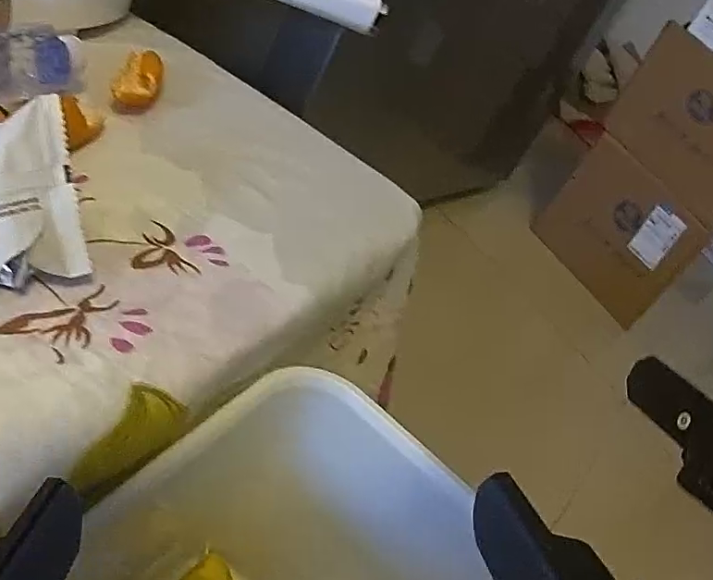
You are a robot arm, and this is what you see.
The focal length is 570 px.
- Tell me which of the spot at pixel (83, 351) and the spot at pixel (406, 542) is more distant from the lens.
- The spot at pixel (406, 542) is the farther one.
- The spot at pixel (36, 60) — depth?
- I'd say 29.0 centimetres.
- Estimate the depth separation of the spot at pixel (610, 213) relative to the spot at pixel (485, 301).
- Depth difference is 17.7 centimetres.
- What distance separates the spot at pixel (594, 430) from the camera?
- It's about 86.5 centimetres away.
- What's the z-distance of the spot at pixel (559, 467) from the camera?
- It's roughly 76.4 centimetres from the lens.
- What's the as-the-crow-flies distance from the spot at pixel (559, 467) to the spot at pixel (610, 213)?
- About 61.5 centimetres.
- dist the spot at pixel (83, 351) to the spot at pixel (594, 430)?
- It comes to 85.8 centimetres.
